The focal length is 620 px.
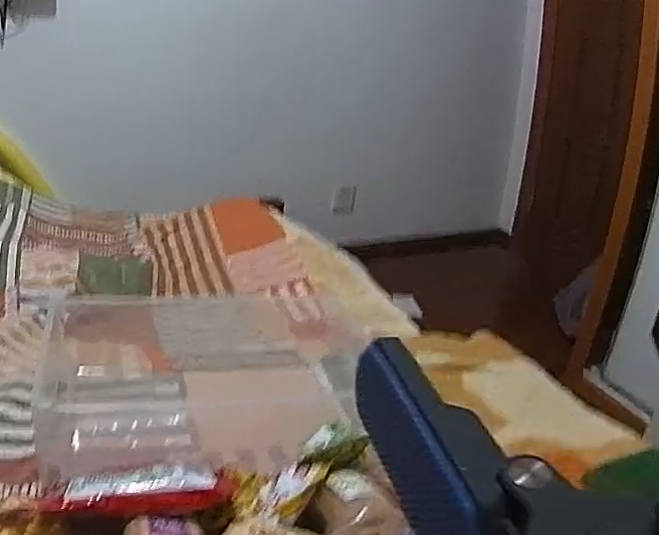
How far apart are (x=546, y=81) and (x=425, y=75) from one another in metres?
0.567

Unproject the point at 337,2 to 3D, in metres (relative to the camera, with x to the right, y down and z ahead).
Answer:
(0.055, -0.862, 1.915)

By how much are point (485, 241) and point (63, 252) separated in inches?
85.75

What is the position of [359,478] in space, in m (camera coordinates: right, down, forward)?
(0.025, 0.135, 0.385)

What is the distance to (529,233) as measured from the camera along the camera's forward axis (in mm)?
2563

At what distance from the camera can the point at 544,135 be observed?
2414mm

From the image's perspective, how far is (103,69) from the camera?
162.7 cm

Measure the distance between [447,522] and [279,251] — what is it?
0.858 metres

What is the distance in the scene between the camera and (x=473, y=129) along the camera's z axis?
2.439 metres

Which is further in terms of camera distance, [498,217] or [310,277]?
[498,217]

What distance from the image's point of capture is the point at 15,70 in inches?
58.82

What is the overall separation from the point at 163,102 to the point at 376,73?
30.50 inches

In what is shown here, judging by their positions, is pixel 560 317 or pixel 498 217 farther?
pixel 498 217

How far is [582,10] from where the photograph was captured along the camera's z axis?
2.125 meters

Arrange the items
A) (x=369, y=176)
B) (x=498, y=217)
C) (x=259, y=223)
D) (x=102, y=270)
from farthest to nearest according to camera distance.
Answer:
(x=498, y=217)
(x=369, y=176)
(x=259, y=223)
(x=102, y=270)

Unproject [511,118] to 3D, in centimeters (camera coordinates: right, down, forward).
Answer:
(80.6, -60.0, 253.2)

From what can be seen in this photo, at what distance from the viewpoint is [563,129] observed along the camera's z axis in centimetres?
232.4

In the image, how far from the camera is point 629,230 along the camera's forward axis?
4.671 ft

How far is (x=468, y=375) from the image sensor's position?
23.18 inches

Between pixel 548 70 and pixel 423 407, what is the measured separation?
254.5 centimetres

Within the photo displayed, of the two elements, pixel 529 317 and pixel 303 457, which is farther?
pixel 529 317

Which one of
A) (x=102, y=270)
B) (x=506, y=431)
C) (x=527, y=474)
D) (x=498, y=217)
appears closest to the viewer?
(x=527, y=474)

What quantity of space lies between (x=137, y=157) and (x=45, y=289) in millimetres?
1146
